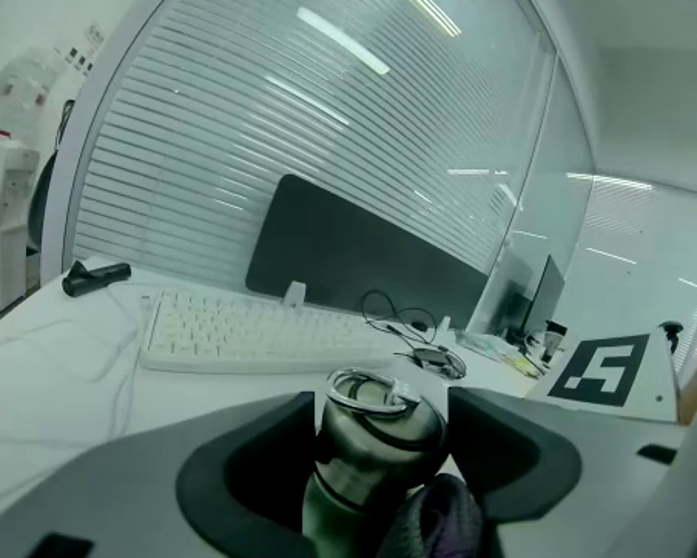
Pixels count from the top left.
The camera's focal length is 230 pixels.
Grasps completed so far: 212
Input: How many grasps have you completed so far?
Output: I have completed 212 grasps so far.
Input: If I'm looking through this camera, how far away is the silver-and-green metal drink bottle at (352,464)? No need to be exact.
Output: about 0.08 m
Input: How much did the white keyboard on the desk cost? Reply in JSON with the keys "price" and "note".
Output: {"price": null, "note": "I can't tell the keyboard's price from a photo."}
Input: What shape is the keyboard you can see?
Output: The keyboard is a long, flat rectangle.
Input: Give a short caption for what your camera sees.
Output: Gripper at a metal bottle on a desk
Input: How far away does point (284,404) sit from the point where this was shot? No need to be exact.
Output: about 0.09 m
